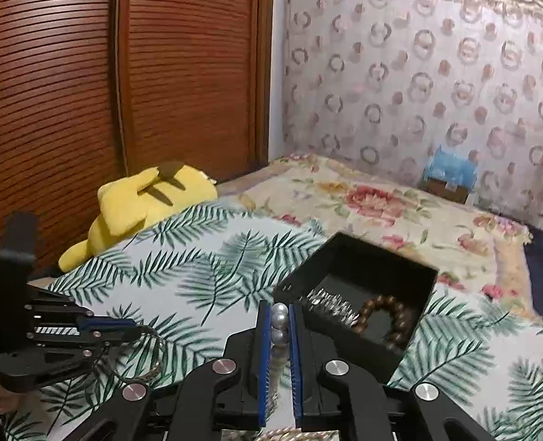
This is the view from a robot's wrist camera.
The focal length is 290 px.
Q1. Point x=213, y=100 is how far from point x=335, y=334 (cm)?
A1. 114.0 centimeters or so.

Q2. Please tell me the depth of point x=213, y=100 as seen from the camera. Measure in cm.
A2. Looks like 113.9 centimeters.

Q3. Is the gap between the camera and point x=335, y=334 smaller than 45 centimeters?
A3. Yes

